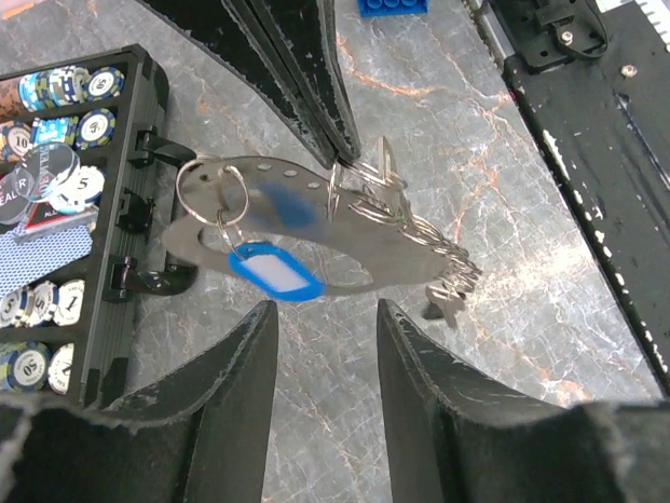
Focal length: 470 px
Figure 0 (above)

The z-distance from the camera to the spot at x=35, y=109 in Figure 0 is 43.8 centimetres.
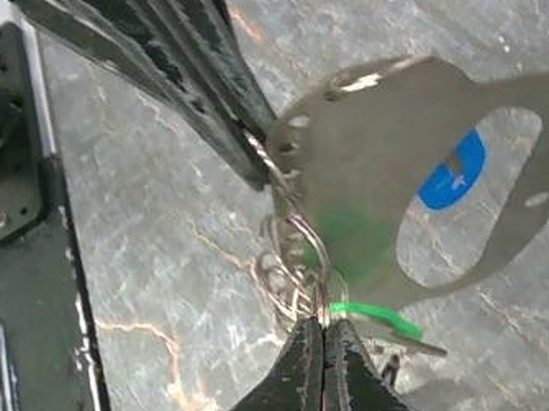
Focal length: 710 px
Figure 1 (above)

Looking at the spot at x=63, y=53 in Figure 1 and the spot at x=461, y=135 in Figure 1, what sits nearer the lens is the spot at x=461, y=135 in Figure 1.
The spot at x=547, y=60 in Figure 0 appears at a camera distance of 37.9 centimetres.
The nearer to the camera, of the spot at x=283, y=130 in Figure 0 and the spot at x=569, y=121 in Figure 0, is the spot at x=569, y=121 in Figure 0.
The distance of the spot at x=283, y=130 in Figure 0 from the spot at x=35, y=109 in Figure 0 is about 23.9 centimetres.
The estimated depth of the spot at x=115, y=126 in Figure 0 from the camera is 40.4 centimetres.
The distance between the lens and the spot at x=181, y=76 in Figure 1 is 13.8 centimetres.
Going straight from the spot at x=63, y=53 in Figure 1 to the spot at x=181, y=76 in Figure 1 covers 45.7 centimetres.
